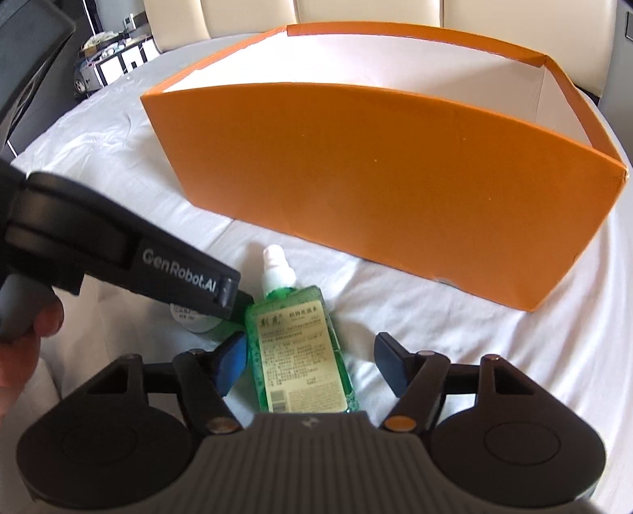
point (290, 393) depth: 117 mm
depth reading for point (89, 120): 609 mm
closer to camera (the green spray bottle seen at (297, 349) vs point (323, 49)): the green spray bottle seen at (297, 349)
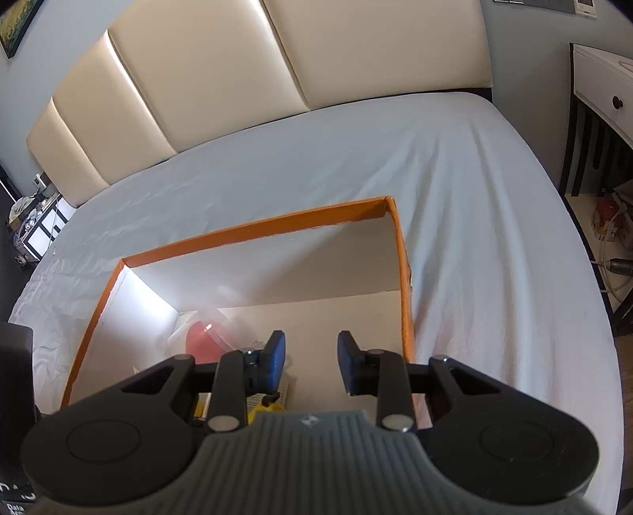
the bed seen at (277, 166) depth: 541 mm
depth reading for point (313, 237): 234 mm
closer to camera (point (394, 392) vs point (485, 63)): point (394, 392)
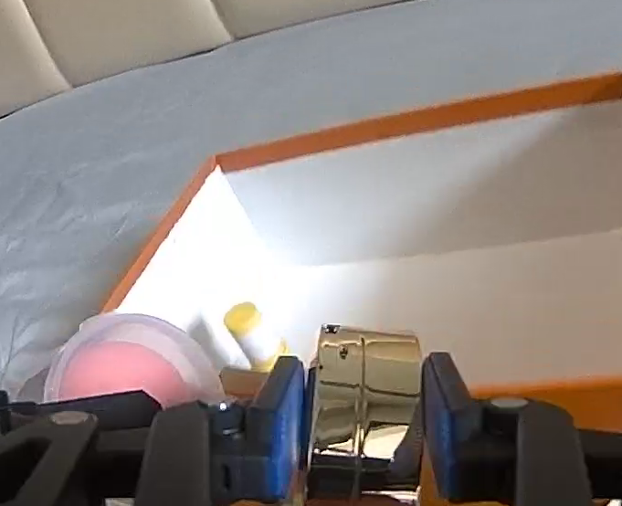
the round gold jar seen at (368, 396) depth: 129 mm
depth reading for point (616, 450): 86 mm
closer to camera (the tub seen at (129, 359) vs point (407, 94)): the tub seen at (129, 359)
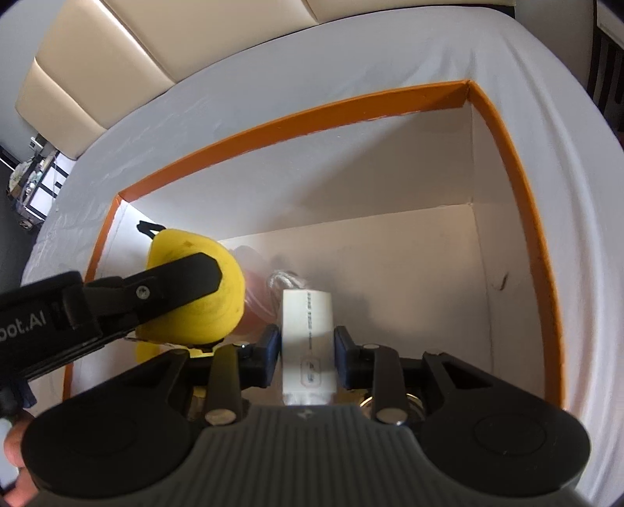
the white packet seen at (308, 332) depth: 131 mm
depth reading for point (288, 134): 167 mm
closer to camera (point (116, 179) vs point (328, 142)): point (328, 142)
